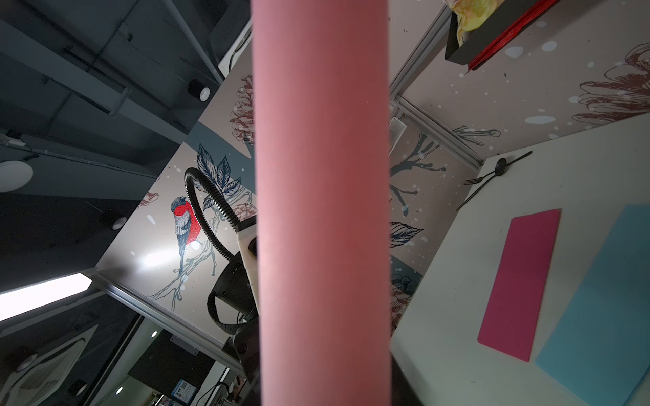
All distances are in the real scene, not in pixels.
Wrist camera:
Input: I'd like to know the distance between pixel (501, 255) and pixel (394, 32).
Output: 61.8cm
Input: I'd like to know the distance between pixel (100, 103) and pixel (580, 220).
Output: 291.5cm
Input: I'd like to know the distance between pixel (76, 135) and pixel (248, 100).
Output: 283.9cm
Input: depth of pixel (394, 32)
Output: 64.1cm
